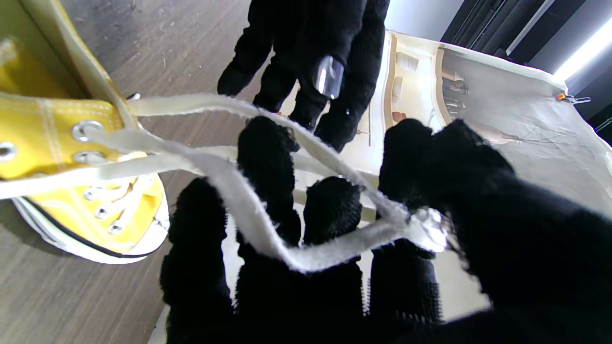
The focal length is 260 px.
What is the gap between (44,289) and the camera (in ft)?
0.578

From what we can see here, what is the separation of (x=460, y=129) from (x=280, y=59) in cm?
12.2

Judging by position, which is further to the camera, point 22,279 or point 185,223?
point 22,279

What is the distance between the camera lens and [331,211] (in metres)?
0.090

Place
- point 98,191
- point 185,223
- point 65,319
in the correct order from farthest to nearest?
point 65,319
point 98,191
point 185,223

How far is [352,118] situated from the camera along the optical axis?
16.3 cm

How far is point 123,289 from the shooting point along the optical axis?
11.04 inches

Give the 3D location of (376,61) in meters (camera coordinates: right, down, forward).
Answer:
(0.045, -0.072, 0.163)

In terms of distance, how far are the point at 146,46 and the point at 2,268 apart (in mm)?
189

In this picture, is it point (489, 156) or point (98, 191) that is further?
point (98, 191)

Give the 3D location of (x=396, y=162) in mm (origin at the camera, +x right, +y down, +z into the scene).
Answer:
(32, -5, 90)

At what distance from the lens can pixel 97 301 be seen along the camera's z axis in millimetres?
241

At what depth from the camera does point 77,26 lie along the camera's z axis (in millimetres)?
156

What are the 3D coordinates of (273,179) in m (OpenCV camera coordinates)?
(-0.010, 0.001, 0.084)

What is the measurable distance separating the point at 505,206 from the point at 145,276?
382 millimetres

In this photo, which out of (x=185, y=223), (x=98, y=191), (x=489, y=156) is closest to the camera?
(x=489, y=156)

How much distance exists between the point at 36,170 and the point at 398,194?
157 millimetres

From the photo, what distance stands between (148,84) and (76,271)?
17.0cm

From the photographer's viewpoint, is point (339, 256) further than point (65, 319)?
No

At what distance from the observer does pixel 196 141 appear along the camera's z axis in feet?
1.305

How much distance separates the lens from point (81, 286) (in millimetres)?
213

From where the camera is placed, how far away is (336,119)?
6.33 inches

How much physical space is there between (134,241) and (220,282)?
133 mm
